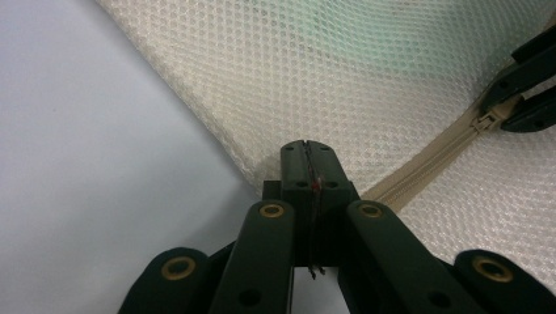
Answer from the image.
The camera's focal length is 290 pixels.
[INFO] point (201, 94) depth from viewpoint: 12.0 cm.
[INFO] zipper pixel: (421, 174)
